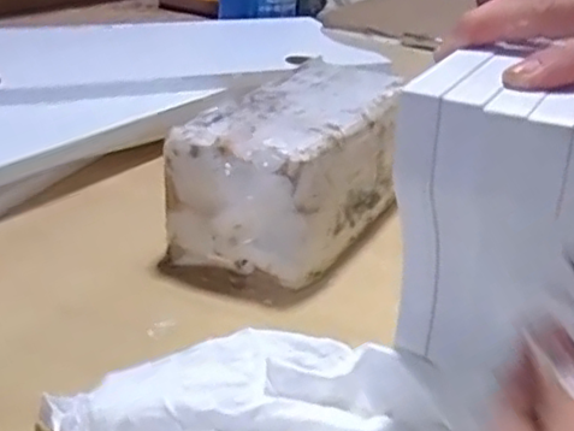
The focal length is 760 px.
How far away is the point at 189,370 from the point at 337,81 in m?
0.292

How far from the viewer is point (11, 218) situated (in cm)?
56.7

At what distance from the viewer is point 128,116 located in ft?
2.349

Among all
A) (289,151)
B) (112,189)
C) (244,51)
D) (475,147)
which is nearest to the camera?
(475,147)

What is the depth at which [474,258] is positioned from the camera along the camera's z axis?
0.929ft

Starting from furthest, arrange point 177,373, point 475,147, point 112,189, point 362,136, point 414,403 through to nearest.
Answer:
point 112,189 > point 362,136 > point 177,373 > point 414,403 > point 475,147

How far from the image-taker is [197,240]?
0.497 metres

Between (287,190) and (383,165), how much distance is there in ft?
0.413

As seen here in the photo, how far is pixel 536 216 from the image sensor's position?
27.1 cm

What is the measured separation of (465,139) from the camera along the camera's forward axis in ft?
0.883

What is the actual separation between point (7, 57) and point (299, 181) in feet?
1.494

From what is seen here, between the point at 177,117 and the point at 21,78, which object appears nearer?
the point at 177,117

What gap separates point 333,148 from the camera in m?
0.482

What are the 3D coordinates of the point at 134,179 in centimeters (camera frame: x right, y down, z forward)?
(-12.8, -3.0, 64.2)

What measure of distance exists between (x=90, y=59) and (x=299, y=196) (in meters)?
0.468

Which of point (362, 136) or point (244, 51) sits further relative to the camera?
point (244, 51)

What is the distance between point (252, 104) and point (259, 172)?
8.9 centimetres

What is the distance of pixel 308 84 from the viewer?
58.2 centimetres

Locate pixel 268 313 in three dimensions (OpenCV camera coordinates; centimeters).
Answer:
(-1.1, 6.2, 48.1)

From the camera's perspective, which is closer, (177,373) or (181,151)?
(177,373)

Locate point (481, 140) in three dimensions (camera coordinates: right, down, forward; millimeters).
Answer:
(68, -26, 268)

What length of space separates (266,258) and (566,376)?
0.841 ft

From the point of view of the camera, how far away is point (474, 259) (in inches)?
11.16
